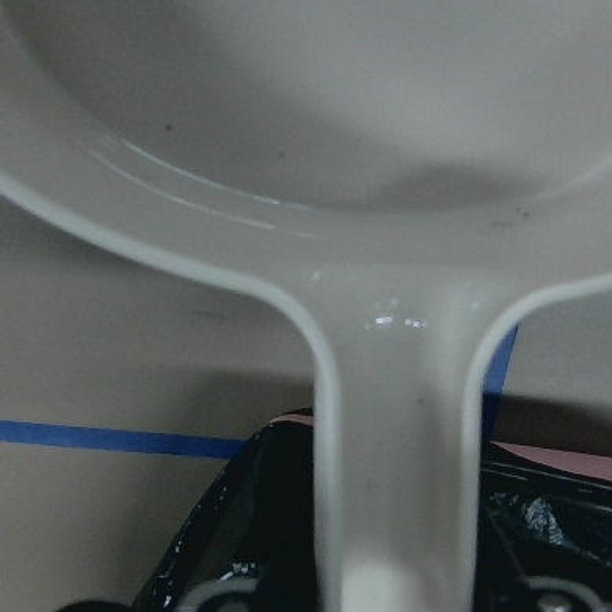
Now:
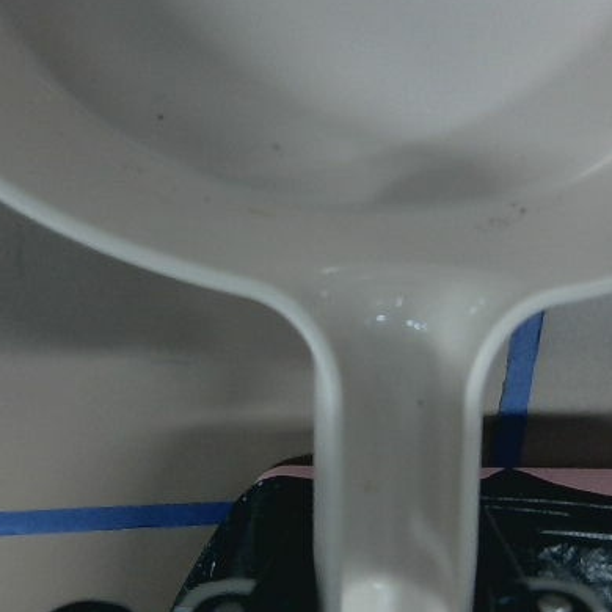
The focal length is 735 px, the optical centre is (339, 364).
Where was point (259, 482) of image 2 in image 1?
[270, 424]
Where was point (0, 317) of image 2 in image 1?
[77, 261]
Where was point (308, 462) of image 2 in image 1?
[312, 413]
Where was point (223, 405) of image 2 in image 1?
[247, 356]
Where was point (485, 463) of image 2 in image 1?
hidden
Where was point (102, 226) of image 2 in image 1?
[184, 189]
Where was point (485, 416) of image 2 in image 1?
hidden
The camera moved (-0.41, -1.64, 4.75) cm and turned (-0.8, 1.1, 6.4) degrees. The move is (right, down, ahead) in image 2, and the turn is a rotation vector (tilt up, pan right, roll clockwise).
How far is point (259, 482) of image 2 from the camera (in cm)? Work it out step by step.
Same point in image 1: (270, 424)
Lens distortion: small
Without the rotation = (270, 424) rotated by (0.8, -1.1, -6.4) degrees = (262, 422)
Disparity in y = 422 - 482 = -60 px
Pixels from centre = 422 - 364 = 58 px
Depth = (focal length * move down - pixels from centre * move ahead) / disparity = (735 * (-1.64) - 58 * 4.75) / (-60) = (-1205.4 - 275.5) / (-60) = -1480.9 / (-60) = 24.7 cm
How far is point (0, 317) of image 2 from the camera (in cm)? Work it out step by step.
Same point in image 1: (77, 261)
Lens distortion: small
Without the rotation = (77, 261) rotated by (0.8, -1.1, -6.4) degrees = (50, 281)
Disparity in x = 50 - 0 = 50 px
Pixels from centre = 50 - 339 = -289 px
Depth = (focal length * move right - pixels from centre * move ahead) / disparity = (735 * (-0.41) - (-289) * 4.75) / 50 = (-301.35 - (-1372.75)) / 50 = 1071.4 / 50 = 21.4 cm
